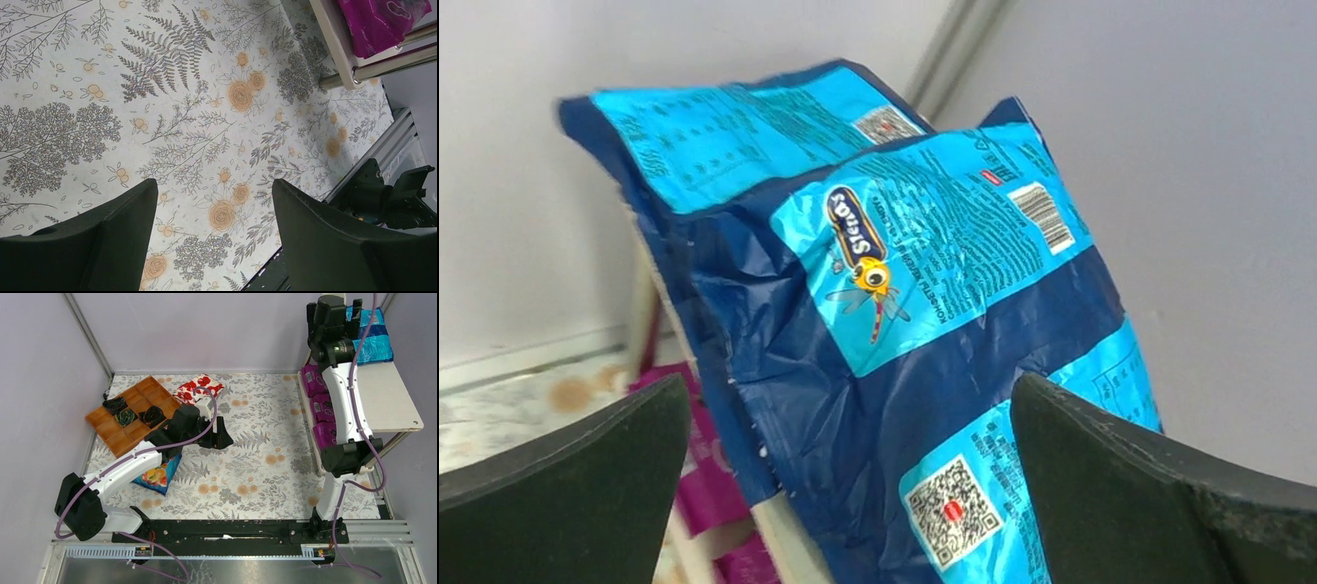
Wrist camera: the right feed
Q1. From the jaws, how far left or right is the blue bags at (920, 258)?
1) 0.025 metres left
2) 0.025 metres right
A1. 2)

Q2. With 0.028 metres more along my pointing direction, would I still be short of the blue bags at (920, 258)?
1) Yes
2) No
A2. 1)

